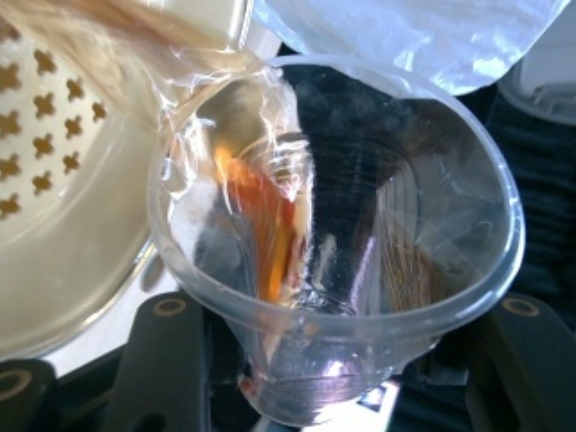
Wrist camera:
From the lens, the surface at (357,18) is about 21.5 centimetres away.
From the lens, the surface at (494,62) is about 21.5 centimetres away.
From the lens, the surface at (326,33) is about 23.5 centimetres away.
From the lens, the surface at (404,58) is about 22.6 centimetres away.
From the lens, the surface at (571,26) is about 29.6 centimetres away.
